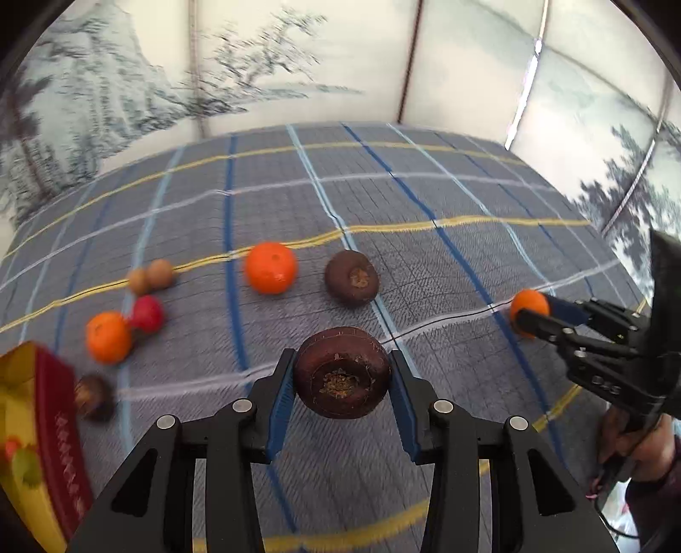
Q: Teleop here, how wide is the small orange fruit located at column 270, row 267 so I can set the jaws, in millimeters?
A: I'd say 37 millimeters.
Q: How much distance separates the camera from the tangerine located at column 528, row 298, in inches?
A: 6.8 inches.
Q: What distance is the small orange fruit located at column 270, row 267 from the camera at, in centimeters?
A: Maybe 17.4 centimeters.
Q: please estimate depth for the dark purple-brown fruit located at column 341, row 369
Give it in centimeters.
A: That's 9.7 centimeters.
